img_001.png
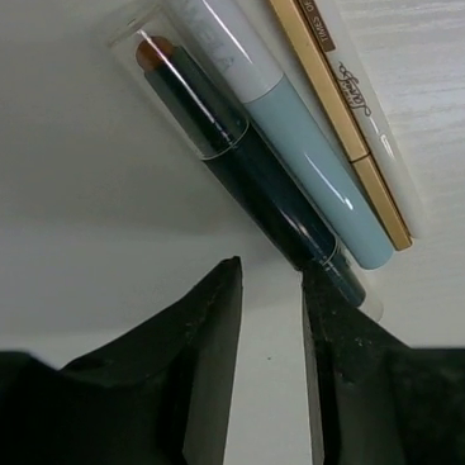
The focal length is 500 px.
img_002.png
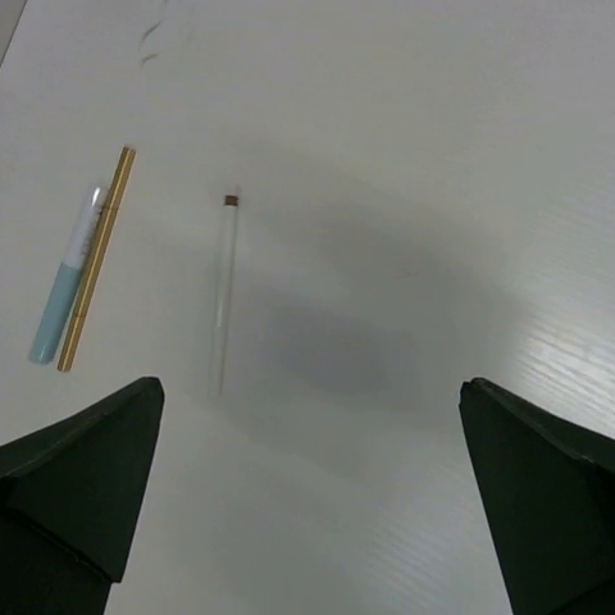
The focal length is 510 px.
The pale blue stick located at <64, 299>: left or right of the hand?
Left.
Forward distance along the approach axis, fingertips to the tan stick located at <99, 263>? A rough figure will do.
160 mm.
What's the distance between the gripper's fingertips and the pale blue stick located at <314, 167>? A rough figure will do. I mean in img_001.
34 mm.
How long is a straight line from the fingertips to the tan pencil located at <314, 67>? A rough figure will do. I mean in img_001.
59 mm.
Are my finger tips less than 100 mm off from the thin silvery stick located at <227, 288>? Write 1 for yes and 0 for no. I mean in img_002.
0
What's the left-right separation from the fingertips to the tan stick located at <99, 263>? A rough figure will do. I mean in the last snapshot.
139 mm left.
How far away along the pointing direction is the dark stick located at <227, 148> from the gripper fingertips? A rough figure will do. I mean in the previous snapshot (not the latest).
11 mm.
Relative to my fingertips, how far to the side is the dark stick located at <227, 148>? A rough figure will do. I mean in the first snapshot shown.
10 mm left.
